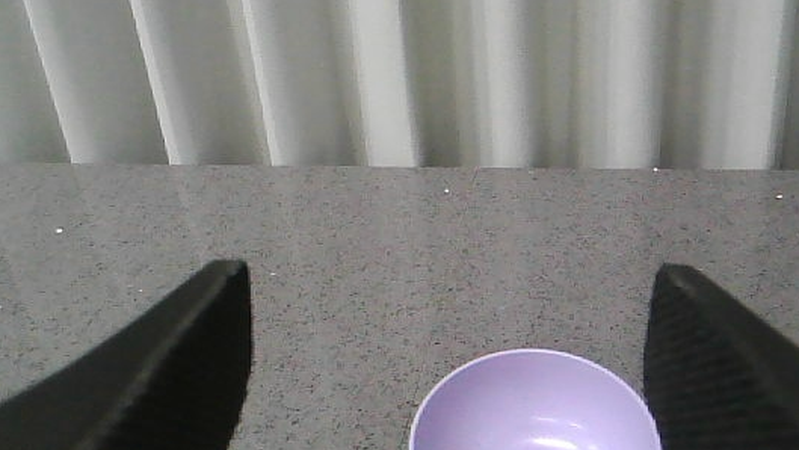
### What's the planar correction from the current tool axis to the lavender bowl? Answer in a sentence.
In the plane normal to the approach direction, the tool must move to align with the lavender bowl by 0.046 m to the right and 0.261 m down.

